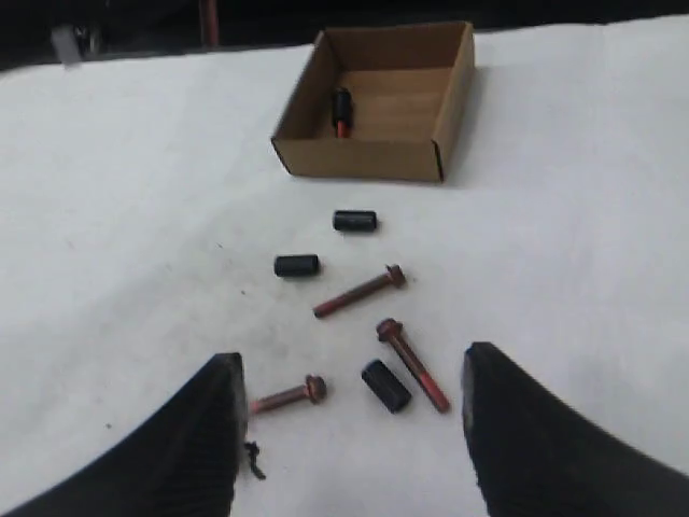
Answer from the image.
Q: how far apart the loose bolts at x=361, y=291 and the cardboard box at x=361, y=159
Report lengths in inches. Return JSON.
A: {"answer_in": 4.6}
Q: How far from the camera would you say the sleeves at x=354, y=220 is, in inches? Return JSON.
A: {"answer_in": 16.7}
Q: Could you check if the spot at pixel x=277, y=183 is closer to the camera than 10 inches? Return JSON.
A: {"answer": false}
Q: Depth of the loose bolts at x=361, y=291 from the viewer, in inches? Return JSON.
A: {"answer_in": 15.8}
